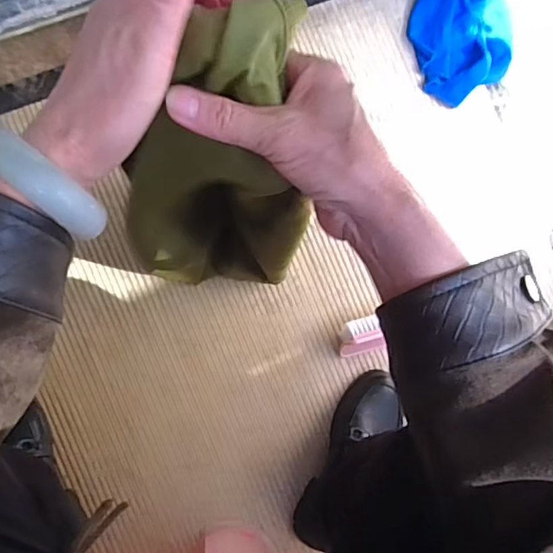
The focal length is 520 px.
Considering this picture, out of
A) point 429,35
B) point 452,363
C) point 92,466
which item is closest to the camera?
point 452,363

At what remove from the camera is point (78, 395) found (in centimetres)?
63.8

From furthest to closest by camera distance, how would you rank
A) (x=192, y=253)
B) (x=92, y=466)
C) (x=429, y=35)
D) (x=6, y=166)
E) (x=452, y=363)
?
(x=429, y=35) → (x=92, y=466) → (x=192, y=253) → (x=452, y=363) → (x=6, y=166)

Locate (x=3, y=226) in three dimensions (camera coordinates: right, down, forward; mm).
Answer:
(-116, -21, 214)

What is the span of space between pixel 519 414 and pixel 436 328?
5.3cm

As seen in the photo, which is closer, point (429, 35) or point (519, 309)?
point (519, 309)

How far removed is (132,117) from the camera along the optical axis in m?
0.225

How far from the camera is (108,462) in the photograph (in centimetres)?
63.8

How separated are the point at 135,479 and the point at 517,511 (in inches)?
20.41

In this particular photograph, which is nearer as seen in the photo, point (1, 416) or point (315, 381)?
point (1, 416)

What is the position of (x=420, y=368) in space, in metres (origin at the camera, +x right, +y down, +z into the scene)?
(0.071, 0.047, 0.265)

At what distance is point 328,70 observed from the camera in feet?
0.890

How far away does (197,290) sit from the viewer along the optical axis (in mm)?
678

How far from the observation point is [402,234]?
25.3 cm

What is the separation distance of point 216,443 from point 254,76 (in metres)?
0.526

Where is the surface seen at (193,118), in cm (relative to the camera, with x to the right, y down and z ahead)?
(-4.1, -7.7, 25.7)

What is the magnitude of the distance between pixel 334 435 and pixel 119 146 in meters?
0.541

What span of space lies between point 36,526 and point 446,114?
0.721 metres

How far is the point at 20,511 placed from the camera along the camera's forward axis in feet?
1.074

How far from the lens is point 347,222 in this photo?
270 mm

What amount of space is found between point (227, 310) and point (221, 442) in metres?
0.175

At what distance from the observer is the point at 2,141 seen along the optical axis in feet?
0.696

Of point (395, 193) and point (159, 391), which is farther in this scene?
point (159, 391)
